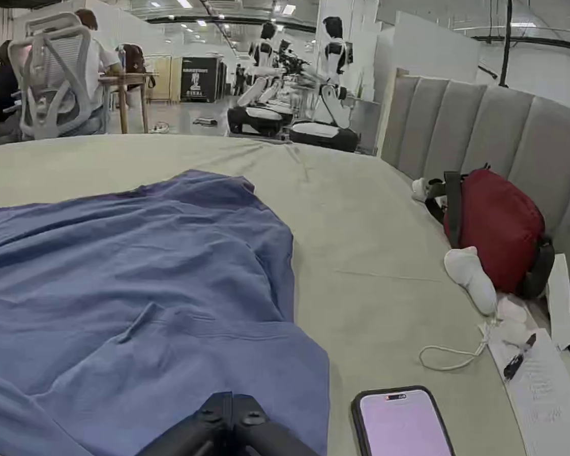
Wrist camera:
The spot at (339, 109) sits 2.90 meters from the camera.
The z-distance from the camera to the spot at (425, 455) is 0.16 meters.
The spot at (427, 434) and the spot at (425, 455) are 0.02 meters apart.
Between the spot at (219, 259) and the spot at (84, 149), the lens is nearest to the spot at (219, 259).
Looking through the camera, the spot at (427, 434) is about 0.17 meters away.
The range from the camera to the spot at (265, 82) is 3.50 meters.
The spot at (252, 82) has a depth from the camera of 3.60 meters.
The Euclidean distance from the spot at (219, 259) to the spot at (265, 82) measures 3.72 meters.
